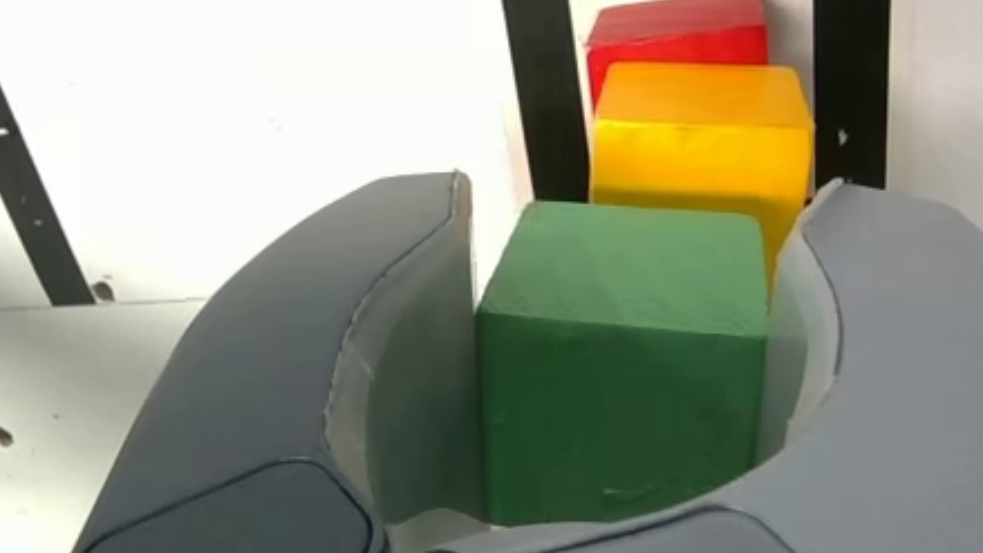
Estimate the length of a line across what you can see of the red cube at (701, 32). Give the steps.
Real span: about 4.1 cm
Opposite edges: (587, 61), (765, 16)
Span in pixels = sqrt((765 - 587)^2 + (61 - 16)^2) = 184 px
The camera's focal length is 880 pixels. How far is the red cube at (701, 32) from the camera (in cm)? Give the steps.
Distance from the camera = focal length * real span / span in pixels = 880 * 4.1 / 184 = 19.6 cm
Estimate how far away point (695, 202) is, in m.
0.166
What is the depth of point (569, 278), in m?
0.129
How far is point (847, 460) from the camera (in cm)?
6.5
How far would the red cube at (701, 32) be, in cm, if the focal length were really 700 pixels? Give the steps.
Distance from the camera = focal length * real span / span in pixels = 700 * 4.1 / 184 = 15.6 cm
